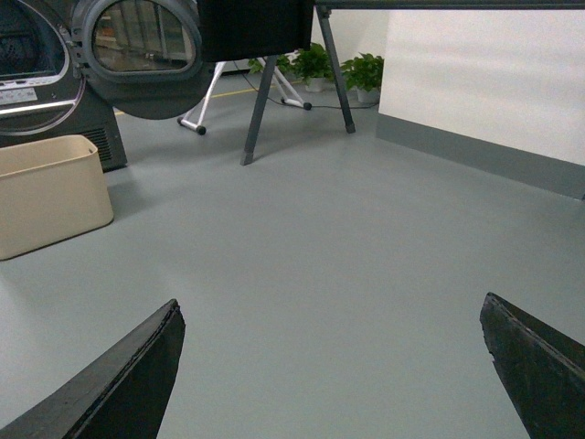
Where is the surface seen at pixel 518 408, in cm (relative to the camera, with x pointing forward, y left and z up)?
(8.5, -5.3, -4.4)

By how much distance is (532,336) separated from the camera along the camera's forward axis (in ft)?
0.26

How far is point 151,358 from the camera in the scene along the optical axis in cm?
8.1

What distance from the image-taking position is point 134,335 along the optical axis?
83mm

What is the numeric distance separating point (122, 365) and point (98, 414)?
1.0 cm

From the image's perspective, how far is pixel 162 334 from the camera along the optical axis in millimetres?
86

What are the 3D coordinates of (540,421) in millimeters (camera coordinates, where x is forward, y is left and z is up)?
(79, -54, -43)

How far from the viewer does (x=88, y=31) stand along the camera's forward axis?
3.900 ft

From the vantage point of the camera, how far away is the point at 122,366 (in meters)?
0.07

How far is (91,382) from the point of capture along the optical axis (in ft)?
0.23

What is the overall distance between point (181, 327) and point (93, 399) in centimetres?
3.5

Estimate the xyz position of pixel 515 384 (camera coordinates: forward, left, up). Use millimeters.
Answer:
(85, -52, -38)

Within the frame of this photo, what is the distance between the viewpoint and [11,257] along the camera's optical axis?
100.1 centimetres

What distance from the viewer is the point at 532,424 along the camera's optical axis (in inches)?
3.22

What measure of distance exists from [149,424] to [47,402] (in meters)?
0.03

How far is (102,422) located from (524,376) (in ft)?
0.29
